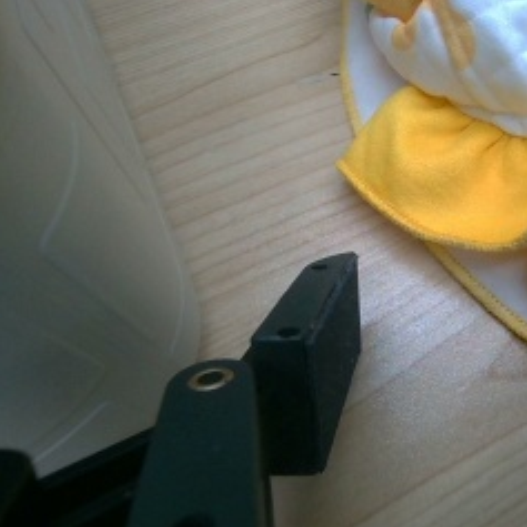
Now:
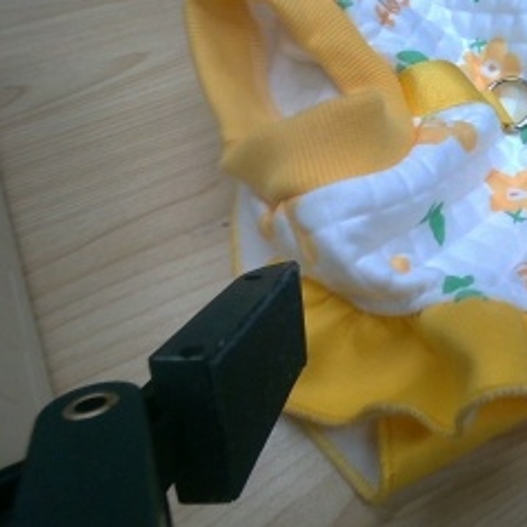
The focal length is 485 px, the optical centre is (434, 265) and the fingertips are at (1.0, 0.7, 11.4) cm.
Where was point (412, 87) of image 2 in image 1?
out of view
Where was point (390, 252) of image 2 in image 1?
out of view
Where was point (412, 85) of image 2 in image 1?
out of view
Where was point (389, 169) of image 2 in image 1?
out of view
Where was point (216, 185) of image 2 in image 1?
[320, 38]
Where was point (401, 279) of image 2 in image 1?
out of view
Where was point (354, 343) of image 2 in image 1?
[502, 173]
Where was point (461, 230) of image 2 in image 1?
out of view
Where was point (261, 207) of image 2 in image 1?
[391, 22]
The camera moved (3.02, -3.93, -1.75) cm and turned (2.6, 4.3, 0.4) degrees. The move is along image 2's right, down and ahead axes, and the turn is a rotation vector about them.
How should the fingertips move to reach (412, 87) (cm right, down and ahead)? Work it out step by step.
In image 1: out of view, so can't triangulate
Depth by eye ≈ 16.8 cm
Right of the camera = (x - centre x) * depth / focal length = (412 - 434) * 16.8 / 485 = -0.8 cm
Down from the camera = (y - centre y) * depth / focal length = (87 - 265) * 16.8 / 485 = -6.2 cm
From the fingertips = (right, down, depth) - fingertips = (-0.8, -6.2, 16.8) - (1.0, 0.7, 11.4) = (-1.8, -6.9, 5.4) cm
Would the fingertips close on that exact spot? no
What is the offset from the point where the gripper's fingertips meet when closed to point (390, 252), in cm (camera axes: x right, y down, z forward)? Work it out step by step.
In image 1: out of view, so can't triangulate
Depth by eye ≈ 12.9 cm
Right of the camera = (x - centre x) * depth / focal length = (390 - 434) * 12.9 / 485 = -1.2 cm
Down from the camera = (y - centre y) * depth / focal length = (252 - 265) * 12.9 / 485 = -0.3 cm
From the fingertips = (right, down, depth) - fingertips = (-1.2, -0.3, 12.9) - (1.0, 0.7, 11.4) = (-2.2, -1.0, 1.5) cm
Would the fingertips close on that exact spot? no
